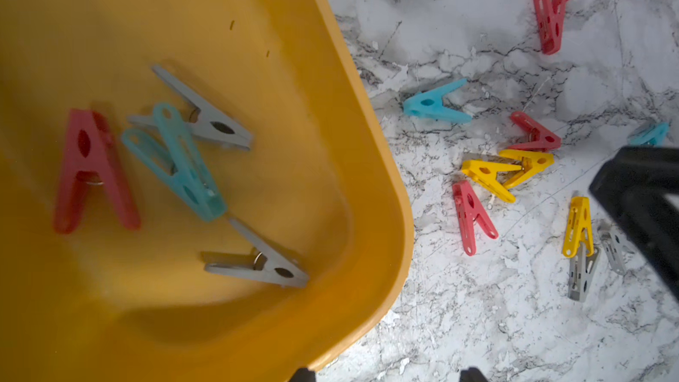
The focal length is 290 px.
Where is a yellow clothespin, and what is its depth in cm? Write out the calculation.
Position in the image: (578, 230)
Edges: (573, 197), (578, 249)
Apparent size = sqrt((578 - 573)^2 + (249 - 197)^2) = 52 px
Actual size: about 4.6 cm
Distance from the camera = focal length * actual size / apparent size = 290 * 4.6 / 52 = 25.7 cm
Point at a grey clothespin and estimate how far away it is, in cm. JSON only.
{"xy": [215, 126], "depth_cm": 15.4}
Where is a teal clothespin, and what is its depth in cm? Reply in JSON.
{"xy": [178, 166], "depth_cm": 14.2}
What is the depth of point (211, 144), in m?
0.159
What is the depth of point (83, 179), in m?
0.137
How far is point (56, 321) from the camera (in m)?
0.121
